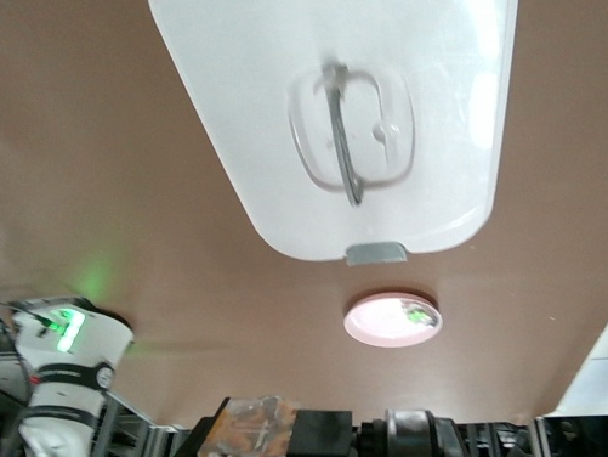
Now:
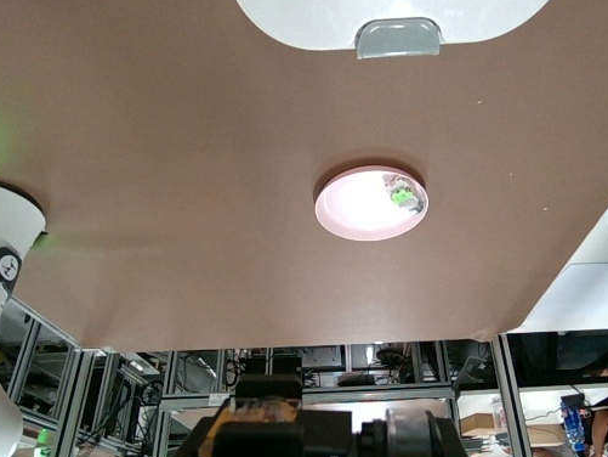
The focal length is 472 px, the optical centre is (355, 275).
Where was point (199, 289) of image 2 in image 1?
[254, 382]
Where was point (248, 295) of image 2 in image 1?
[295, 386]
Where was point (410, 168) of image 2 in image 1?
[423, 293]
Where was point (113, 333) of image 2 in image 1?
[183, 414]
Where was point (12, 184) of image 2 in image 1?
[110, 310]
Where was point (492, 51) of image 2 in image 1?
hidden
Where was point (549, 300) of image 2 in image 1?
[579, 389]
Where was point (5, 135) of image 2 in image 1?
[108, 282]
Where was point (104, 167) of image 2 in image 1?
[178, 299]
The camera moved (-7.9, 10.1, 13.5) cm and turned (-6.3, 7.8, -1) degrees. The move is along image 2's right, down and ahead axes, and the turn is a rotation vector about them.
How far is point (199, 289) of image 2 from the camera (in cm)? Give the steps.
Match in image 1: (254, 382)
Lens distortion: small
Corrected for the turn = (254, 382) rotated by (6.3, -7.8, 1) degrees = (185, 329)
Parallax in y = 329 - 289 = 40 px
Pixels from centre = 329 - 275 = 54 px
Depth = (focal length * move down - pixels from centre * move ahead) / parallax = (472 * 10.1 - 54 * 13.5) / 40 = (4767.2 - 729) / 40 = 4038.2 / 40 = 101.0 cm
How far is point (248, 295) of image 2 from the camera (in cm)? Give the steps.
Match in image 1: (295, 386)
Lens distortion: small
Corrected for the turn = (295, 386) rotated by (6.3, -7.8, 1) degrees = (228, 333)
Parallax in y = 333 - 295 = 38 px
Pixels from centre = 333 - 275 = 58 px
Depth = (focal length * move down - pixels from centre * move ahead) / parallax = (472 * 10.1 - 58 * 13.5) / 38 = (4767.2 - 783) / 38 = 3984.2 / 38 = 104.8 cm
